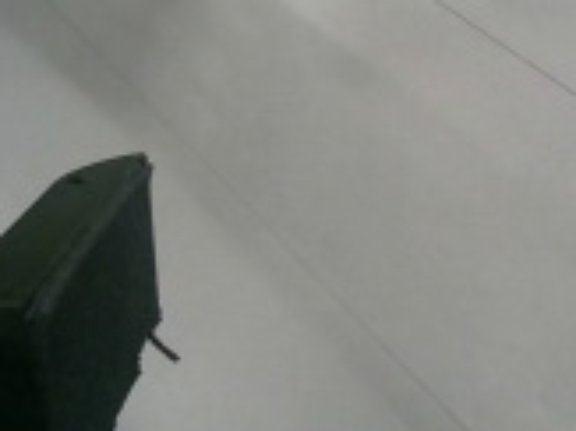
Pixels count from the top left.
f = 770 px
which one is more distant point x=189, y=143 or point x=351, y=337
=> Farther: point x=189, y=143
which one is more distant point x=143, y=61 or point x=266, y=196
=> Farther: point x=143, y=61
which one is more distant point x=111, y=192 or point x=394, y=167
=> Farther: point x=394, y=167
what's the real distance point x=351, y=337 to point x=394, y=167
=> It comes to 5.2 cm.
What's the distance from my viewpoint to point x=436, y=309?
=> Estimated at 20.1 cm.
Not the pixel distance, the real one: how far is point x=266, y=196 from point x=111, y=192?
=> Around 13.8 cm, point to point.
